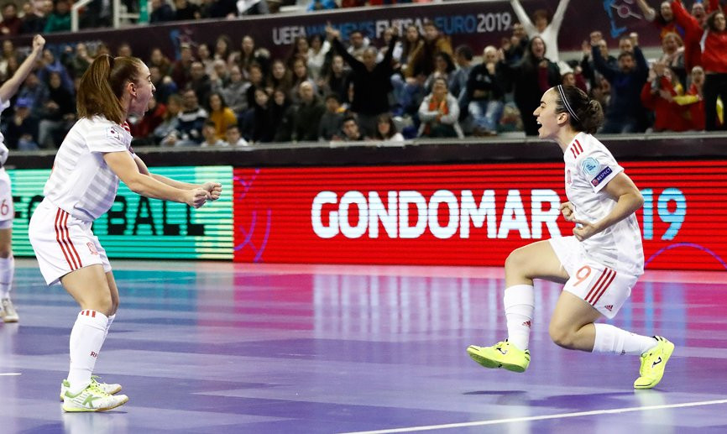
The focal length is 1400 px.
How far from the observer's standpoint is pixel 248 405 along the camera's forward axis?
838 cm

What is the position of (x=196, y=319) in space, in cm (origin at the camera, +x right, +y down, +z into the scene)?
(-166, 102, 1395)

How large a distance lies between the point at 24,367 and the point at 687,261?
11440 mm

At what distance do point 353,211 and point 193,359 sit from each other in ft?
37.3

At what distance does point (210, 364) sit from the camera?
10438 millimetres

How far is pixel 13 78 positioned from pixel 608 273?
648 cm

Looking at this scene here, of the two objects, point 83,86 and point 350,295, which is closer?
point 83,86

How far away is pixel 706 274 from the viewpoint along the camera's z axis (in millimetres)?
18750

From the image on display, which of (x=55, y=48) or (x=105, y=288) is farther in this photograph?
(x=55, y=48)

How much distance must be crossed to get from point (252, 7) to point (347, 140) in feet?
19.8

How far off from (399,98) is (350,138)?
46.4 inches

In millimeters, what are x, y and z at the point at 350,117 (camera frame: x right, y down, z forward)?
(-201, -1532, 21719)

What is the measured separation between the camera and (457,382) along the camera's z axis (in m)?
9.34

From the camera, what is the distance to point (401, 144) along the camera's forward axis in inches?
843

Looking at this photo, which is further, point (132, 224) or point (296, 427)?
point (132, 224)

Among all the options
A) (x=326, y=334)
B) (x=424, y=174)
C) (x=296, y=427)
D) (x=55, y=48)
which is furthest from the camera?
(x=55, y=48)

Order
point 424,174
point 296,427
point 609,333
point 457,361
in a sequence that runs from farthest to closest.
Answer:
point 424,174, point 457,361, point 609,333, point 296,427

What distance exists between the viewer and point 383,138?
71.3 ft

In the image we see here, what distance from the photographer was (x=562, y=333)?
28.7 feet

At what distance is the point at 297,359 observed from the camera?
10.7m

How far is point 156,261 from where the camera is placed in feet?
78.8

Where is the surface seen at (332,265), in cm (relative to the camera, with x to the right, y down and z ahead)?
(-48, 76, 2191)

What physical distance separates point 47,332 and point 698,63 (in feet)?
33.9
